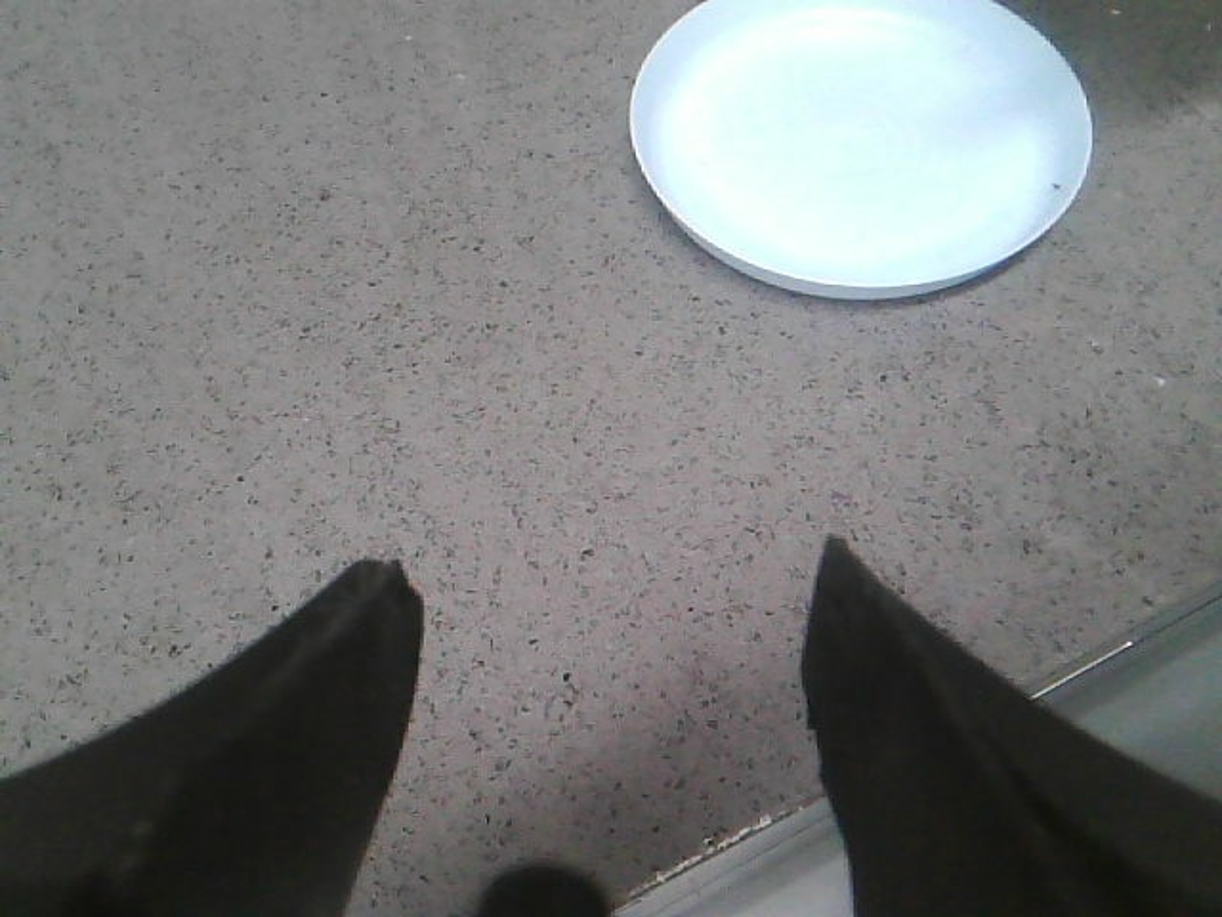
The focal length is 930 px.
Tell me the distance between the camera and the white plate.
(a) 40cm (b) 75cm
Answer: (a)
